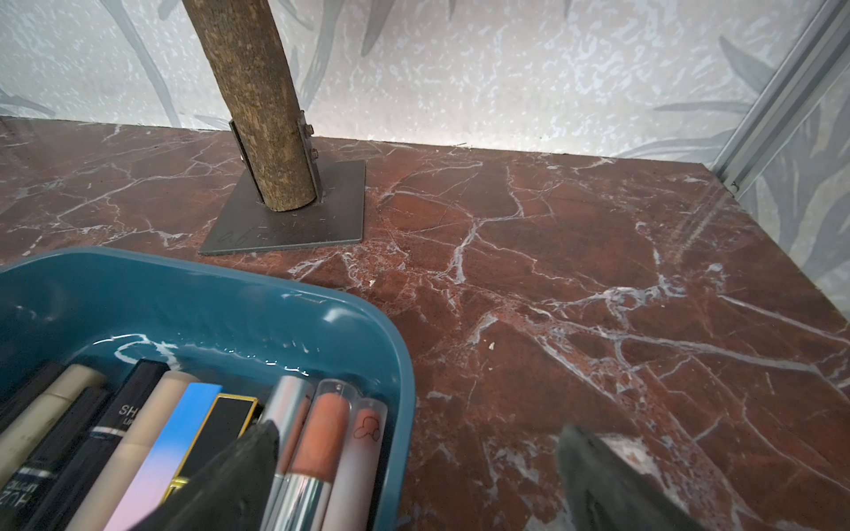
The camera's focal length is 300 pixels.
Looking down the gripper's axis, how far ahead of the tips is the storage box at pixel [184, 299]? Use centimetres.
9.0 centimetres

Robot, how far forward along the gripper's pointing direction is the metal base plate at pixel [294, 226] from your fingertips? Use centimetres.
20.9 centimetres

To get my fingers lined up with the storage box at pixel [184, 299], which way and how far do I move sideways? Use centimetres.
Left 14.1 centimetres

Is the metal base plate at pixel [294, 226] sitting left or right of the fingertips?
Left

